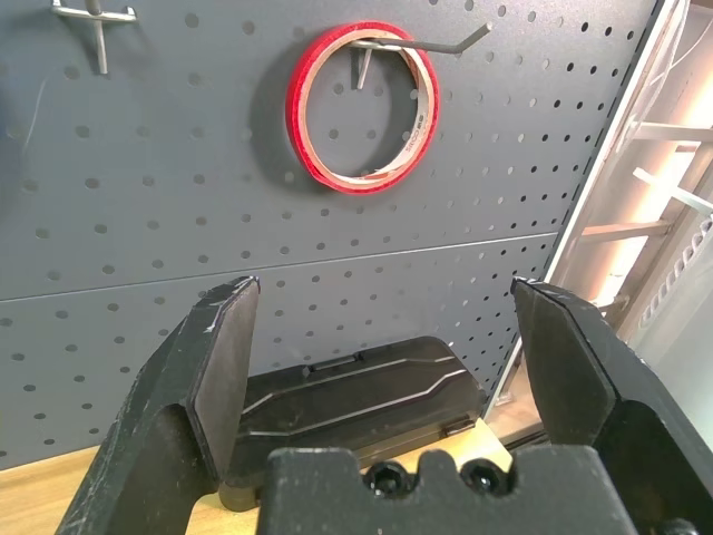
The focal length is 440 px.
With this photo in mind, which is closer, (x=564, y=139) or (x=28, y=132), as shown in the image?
(x=28, y=132)

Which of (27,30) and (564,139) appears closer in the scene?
(27,30)

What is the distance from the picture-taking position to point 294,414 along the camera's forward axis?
29.6 centimetres

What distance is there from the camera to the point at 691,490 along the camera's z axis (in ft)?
0.21

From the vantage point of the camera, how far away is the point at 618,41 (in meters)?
0.31

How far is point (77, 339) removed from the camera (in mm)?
248

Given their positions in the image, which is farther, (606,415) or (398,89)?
(398,89)

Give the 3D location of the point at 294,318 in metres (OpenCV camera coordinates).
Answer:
(-0.040, 0.037, 0.311)

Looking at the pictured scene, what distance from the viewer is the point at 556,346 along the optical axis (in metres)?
0.10

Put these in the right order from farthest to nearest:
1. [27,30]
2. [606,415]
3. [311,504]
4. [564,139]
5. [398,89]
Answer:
[564,139], [398,89], [27,30], [606,415], [311,504]

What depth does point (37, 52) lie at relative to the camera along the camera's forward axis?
0.586ft

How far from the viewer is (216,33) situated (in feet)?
0.67

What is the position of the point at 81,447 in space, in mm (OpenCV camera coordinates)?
(-178, 119, 286)

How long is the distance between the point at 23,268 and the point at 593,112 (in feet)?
1.28

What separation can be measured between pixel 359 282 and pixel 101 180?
17.6 cm

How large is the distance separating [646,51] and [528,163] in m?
0.12

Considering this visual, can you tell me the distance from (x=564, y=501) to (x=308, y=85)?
0.21 meters

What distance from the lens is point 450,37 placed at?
255mm

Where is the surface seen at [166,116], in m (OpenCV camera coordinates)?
(-0.089, -0.072, 0.211)

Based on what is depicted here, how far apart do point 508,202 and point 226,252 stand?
0.725ft

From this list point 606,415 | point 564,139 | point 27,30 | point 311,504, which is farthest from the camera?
point 564,139

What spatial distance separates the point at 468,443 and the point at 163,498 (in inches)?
11.92

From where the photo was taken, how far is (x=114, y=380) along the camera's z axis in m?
0.27
